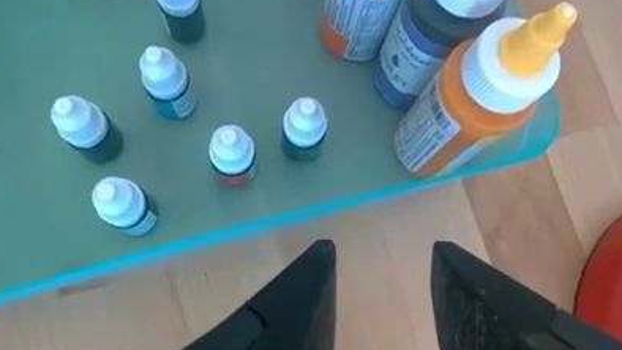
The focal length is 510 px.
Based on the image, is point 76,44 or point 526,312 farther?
point 76,44

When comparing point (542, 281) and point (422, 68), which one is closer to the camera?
point (422, 68)

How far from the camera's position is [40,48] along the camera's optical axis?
0.798 ft

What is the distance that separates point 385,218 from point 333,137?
0.149 feet

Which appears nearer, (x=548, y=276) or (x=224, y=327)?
(x=224, y=327)

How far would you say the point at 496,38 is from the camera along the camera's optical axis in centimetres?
15.5

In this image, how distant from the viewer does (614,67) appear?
0.269m

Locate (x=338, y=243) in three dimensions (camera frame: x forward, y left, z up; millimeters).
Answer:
(234, -13, -32)

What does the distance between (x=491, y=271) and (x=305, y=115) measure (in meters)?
0.128

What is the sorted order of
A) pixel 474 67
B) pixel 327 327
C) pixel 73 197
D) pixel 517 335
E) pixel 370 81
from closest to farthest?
pixel 517 335 → pixel 327 327 → pixel 474 67 → pixel 73 197 → pixel 370 81

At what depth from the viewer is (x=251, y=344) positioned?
62 mm

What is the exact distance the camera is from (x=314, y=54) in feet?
0.835

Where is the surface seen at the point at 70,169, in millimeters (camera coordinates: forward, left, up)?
(231, 107, 2)

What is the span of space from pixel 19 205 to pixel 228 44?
0.118 metres

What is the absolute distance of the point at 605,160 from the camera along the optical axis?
0.838 ft

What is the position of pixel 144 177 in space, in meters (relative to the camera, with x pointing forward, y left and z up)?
(0.233, 0.075, -0.001)

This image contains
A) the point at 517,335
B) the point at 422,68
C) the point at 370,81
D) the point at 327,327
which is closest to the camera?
the point at 517,335

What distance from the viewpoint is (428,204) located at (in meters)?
0.242

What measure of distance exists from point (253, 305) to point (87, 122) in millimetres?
151

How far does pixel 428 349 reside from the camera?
0.740 feet

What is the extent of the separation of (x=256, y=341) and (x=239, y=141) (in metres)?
0.140

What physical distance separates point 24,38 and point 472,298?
0.800ft

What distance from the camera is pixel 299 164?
0.788 ft
